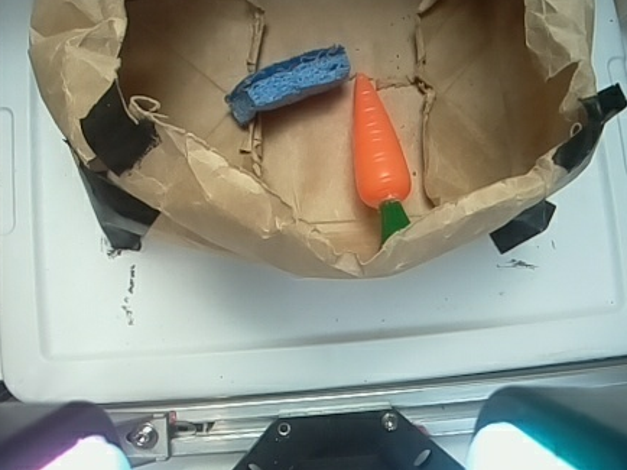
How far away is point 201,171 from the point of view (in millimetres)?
174

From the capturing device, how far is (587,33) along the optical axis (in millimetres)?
207

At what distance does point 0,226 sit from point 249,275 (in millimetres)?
165

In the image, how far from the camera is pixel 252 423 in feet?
0.911

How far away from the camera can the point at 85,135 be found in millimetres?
182

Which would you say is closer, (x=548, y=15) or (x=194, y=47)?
(x=548, y=15)

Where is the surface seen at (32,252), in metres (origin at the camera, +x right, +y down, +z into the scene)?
(-0.178, 0.010, 0.288)

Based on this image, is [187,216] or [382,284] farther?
[382,284]

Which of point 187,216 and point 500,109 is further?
point 500,109

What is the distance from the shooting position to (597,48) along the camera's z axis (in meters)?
0.318

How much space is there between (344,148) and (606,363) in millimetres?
209

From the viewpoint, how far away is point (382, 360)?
0.285 metres

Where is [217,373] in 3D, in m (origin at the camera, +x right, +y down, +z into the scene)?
(-0.058, 0.084, 0.281)

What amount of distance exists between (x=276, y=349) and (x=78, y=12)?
0.663 ft

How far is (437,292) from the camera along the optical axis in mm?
293

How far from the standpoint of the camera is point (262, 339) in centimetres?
28.5

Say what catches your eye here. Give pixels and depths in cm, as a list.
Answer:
- metal rail (448, 409): 28.3 cm
- white lid (275, 331): 28.6 cm
- carrot (377, 149): 26.6 cm

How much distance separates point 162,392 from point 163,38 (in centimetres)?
22.4
